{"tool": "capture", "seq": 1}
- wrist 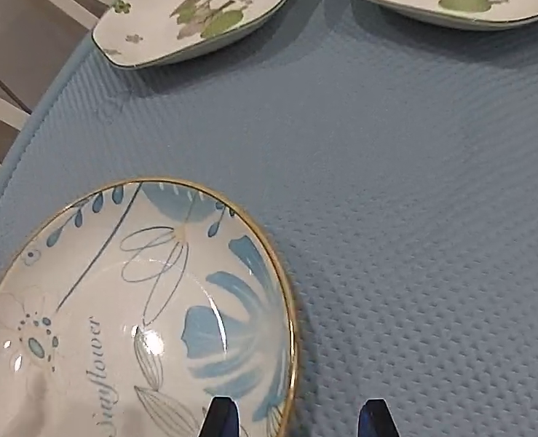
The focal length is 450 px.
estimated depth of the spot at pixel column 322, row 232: 9 inches
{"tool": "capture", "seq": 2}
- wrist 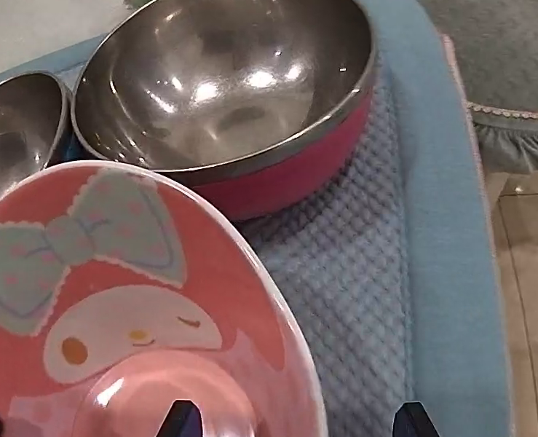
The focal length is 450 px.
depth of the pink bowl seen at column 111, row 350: 6 inches
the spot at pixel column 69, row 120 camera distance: 6 inches
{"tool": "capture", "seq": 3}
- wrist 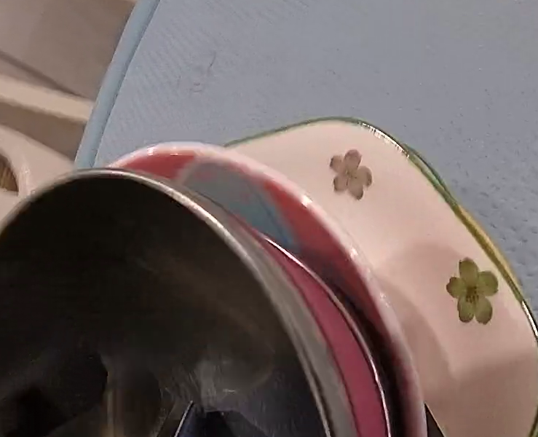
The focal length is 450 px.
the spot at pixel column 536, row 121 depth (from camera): 6 inches
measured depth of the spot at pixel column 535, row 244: 6 inches
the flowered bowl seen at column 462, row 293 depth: 5 inches
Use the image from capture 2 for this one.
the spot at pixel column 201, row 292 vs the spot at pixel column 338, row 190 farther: The spot at pixel column 338, row 190
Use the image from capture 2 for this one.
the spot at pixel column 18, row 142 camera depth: 8 inches
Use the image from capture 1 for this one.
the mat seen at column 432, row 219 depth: 8 inches
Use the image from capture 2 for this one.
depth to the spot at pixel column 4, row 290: 5 inches
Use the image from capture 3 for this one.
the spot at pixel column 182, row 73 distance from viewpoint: 11 inches
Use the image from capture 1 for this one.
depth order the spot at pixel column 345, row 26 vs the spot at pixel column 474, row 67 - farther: The spot at pixel column 345, row 26
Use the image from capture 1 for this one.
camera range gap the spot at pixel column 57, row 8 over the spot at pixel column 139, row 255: 10 inches
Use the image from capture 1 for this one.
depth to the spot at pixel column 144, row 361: 8 inches
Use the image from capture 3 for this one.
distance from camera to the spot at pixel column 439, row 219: 5 inches
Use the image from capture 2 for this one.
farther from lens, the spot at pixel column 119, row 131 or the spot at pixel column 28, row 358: The spot at pixel column 119, row 131
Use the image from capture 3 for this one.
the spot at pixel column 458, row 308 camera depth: 5 inches
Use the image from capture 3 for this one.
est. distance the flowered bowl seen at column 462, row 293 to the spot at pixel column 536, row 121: 4 inches
